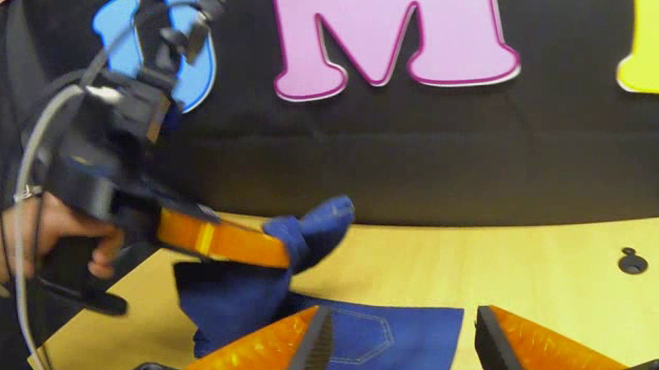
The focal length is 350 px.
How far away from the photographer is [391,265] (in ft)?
1.779

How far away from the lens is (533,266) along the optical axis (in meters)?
0.444

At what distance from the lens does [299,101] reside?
1.710 ft

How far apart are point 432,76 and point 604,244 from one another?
17.39 inches

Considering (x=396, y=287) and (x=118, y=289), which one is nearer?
(x=396, y=287)

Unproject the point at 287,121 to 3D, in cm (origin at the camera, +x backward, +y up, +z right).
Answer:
(-55.5, 12.0, -7.2)

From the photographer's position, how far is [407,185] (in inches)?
22.28

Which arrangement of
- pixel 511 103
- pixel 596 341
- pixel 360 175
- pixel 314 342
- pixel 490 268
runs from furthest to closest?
pixel 360 175 > pixel 490 268 > pixel 511 103 > pixel 596 341 > pixel 314 342

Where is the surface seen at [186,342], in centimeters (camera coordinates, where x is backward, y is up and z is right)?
(-44.6, -28.0, -23.6)

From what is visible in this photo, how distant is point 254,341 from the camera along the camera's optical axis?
11.8 centimetres

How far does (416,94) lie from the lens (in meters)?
0.444

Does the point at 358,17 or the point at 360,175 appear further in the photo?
the point at 360,175

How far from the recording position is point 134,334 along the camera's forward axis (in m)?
0.472

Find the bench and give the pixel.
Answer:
(558, 282)

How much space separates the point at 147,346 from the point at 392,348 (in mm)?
399

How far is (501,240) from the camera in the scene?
53.1 centimetres

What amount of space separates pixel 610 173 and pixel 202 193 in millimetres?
853

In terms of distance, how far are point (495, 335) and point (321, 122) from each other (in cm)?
47.1
